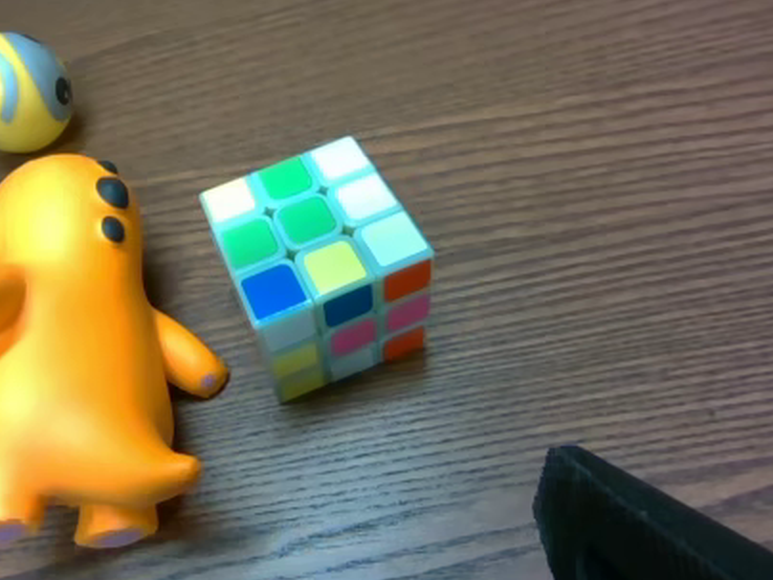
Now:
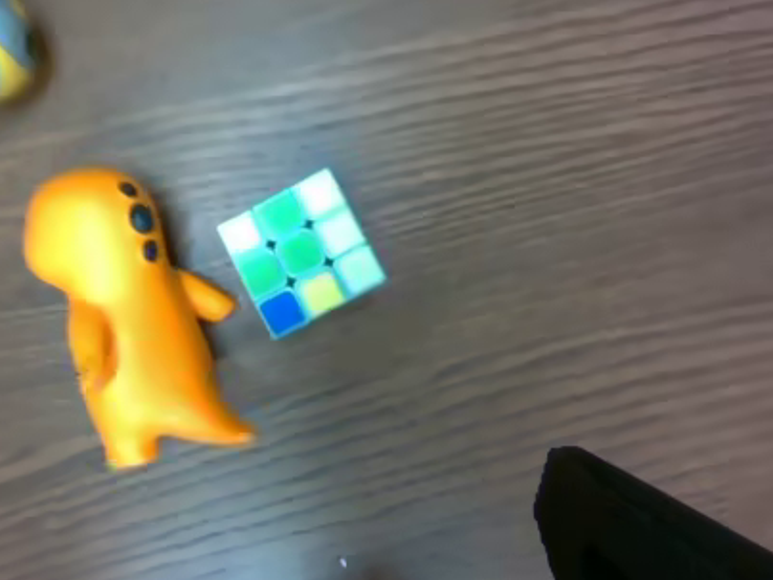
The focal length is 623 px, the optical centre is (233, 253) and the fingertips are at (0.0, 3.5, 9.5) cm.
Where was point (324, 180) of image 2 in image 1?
[346, 147]
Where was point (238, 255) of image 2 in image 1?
[222, 221]
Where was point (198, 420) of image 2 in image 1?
[107, 439]
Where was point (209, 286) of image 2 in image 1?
[194, 340]
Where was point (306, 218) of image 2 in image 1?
[319, 185]
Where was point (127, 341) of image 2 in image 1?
[43, 311]
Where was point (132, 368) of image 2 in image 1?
[39, 344]
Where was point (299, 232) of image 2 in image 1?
[308, 197]
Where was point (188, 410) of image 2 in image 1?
[97, 419]
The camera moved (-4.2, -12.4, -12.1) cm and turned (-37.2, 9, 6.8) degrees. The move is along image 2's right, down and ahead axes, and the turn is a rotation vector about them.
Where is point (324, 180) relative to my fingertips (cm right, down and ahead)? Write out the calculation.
In image 1: (346, 147)
Lens distortion: small
Corrected for the turn = (346, 147) rotated by (37.2, -9, -6.8) degrees = (220, -418)
Shift in y = -418 - 180 = -598 px
Pixels from centre = -418 - 253 = -671 px
Depth = (focal length · move down - pixels from centre · move ahead) / shift = (623 · (-12.4) - (-671) · (-12.1)) / (-598) = (-7725.2 - 8119.1) / (-598) = -15844.3 / (-598) = 26.5 cm
Right of the camera = (x - centre x) · depth / focal length = (324 - 233) · 26.5 / 623 = 3.9 cm
Down from the camera = (y - centre y) · depth / focal length = (180 - 253) · 26.5 / 623 = -3.1 cm
From the fingertips = (right, down, depth) - fingertips = (3.9, -3.1, 26.5) - (0.0, 3.5, 9.5) = (3.9, -6.6, 17.0) cm
Is that point where the fingertips would close? no
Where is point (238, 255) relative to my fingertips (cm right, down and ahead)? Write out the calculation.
In image 1: (222, 221)
Lens distortion: small
Corrected for the turn = (222, 221) rotated by (37.2, -9, -6.8) degrees = (65, -268)
Shift in y = -268 - 255 = -523 px
Pixels from centre = -268 - 253 = -521 px
Depth = (focal length · move down - pixels from centre · move ahead) / shift = (623 · (-12.4) - (-521) · (-12.1)) / (-523) = (-7725.2 - 6304.1) / (-523) = -14029.3 / (-523) = 26.8 cm
Right of the camera = (x - centre x) · depth / focal length = (238 - 233) · 26.8 / 623 = 0.2 cm
Down from the camera = (y - centre y) · depth / focal length = (255 - 253) · 26.8 / 623 = 0.1 cm
From the fingertips = (right, down, depth) - fingertips = (0.2, 0.1, 26.8) - (0.0, 3.5, 9.5) = (0.2, -3.4, 17.3) cm
Is that point where the fingertips would close? no
